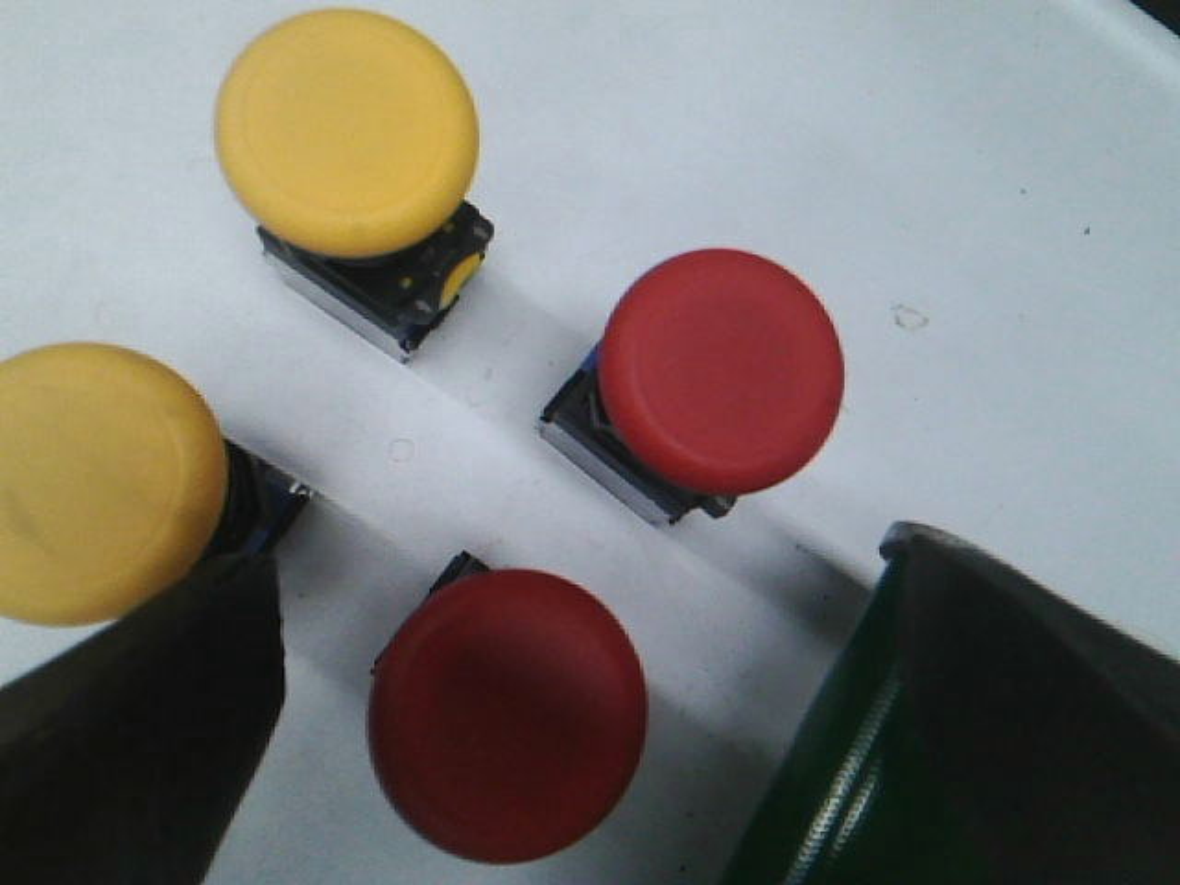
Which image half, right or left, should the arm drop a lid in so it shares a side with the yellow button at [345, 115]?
Left.

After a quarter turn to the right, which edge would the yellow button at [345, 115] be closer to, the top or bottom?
Top.

